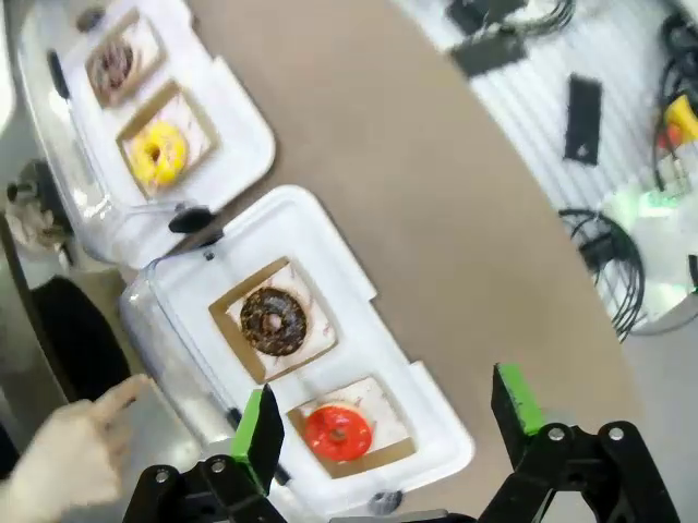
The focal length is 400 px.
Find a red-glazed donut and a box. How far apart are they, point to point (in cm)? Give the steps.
Red-glazed donut: pixel (338, 433), depth ≈ 48.3 cm
Box: pixel (281, 275), depth ≈ 47.9 cm
Gap across the image ≈ 21.6 cm
Depth gap = 48.3 − 47.9 = 0.4 cm
Straight-line distance = √(gap across the image² + depth gap²) = √(21.6² + 0.4²) = 21.6 cm
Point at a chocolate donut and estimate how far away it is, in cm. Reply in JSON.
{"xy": [269, 329], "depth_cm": 48.0}
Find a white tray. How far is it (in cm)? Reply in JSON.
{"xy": [243, 155], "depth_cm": 46.3}
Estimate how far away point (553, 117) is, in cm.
56.9
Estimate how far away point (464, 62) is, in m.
0.570
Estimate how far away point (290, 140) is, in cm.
47.1
